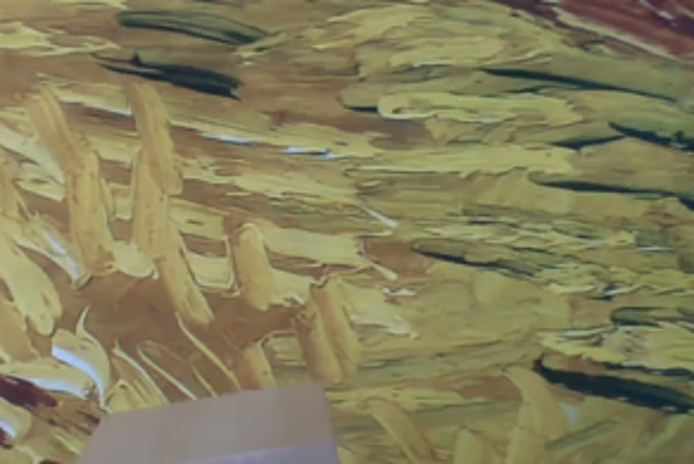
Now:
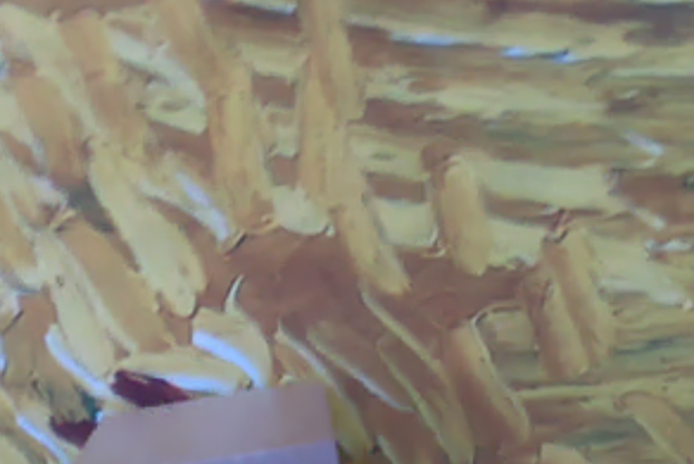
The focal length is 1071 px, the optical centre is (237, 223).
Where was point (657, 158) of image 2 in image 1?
[392, 229]
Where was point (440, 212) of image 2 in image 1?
[236, 264]
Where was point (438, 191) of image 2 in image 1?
[234, 248]
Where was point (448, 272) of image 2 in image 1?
[241, 307]
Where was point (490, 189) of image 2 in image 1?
[272, 248]
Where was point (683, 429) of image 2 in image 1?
[408, 425]
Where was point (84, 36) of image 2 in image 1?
out of view
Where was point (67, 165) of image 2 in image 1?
out of view
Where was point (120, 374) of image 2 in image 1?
out of view
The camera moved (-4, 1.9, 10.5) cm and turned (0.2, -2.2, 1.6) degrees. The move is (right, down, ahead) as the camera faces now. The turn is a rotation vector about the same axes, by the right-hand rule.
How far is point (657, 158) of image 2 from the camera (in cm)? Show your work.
In image 1: (392, 229)
Lens distortion: small
Corrected for the turn = (392, 229) rotated by (-0.2, 2.2, -1.6) degrees = (434, 228)
Disparity in x = 434 - 657 = -223 px
Pixels from centre = 434 - 237 = 197 px
Depth = (focal length * move right - pixels from centre * move ahead) / disparity = (1071 * (-4) - 197 * 10.5) / (-223) = (-4284 - 2068.5) / (-223) = -6352.5 / (-223) = 28.5 cm
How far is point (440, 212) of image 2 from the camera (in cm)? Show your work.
In image 1: (236, 264)
Lens distortion: small
Corrected for the turn = (236, 264) rotated by (-0.2, 2.2, -1.6) degrees = (278, 267)
Disparity in x = 278 - 440 = -162 px
Pixels from centre = 278 - 237 = 41 px
Depth = (focal length * move right - pixels from centre * move ahead) / disparity = (1071 * (-4) - 41 * 10.5) / (-162) = (-4284 - 430.5) / (-162) = -4714.5 / (-162) = 29.1 cm
